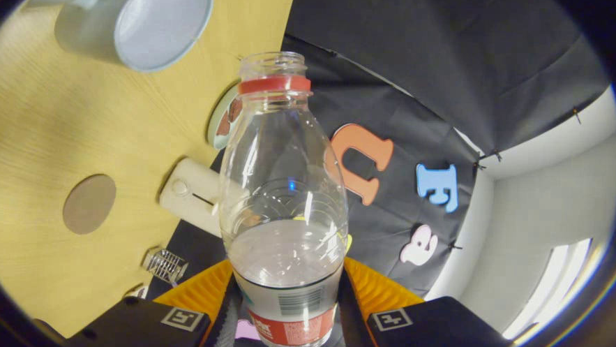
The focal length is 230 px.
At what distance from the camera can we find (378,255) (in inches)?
38.42

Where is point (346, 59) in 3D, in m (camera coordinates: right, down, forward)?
(0.201, -0.639, 0.988)

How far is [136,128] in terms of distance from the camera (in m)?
0.267

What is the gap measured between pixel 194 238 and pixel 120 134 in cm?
57.7

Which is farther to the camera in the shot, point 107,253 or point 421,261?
point 421,261

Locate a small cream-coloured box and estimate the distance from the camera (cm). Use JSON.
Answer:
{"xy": [190, 194], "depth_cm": 41.7}

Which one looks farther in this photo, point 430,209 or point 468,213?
point 468,213

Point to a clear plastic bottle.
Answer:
[282, 201]

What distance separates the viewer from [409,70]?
939 mm

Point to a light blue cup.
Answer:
(136, 19)

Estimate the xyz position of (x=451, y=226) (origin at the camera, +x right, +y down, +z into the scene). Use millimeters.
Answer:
(898, 380, 1191)

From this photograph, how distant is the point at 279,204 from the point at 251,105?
0.050 metres

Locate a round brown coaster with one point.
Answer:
(88, 204)

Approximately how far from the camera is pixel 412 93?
1063mm

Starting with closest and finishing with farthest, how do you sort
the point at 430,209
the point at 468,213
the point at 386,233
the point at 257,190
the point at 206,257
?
1. the point at 257,190
2. the point at 206,257
3. the point at 386,233
4. the point at 430,209
5. the point at 468,213

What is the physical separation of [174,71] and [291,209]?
0.339 m

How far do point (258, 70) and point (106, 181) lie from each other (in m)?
0.321

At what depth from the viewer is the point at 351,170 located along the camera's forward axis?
968 mm

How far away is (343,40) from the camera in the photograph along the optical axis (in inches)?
33.89

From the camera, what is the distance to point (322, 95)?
94.4cm

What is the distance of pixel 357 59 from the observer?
3.108ft

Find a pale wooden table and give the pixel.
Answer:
(45, 117)
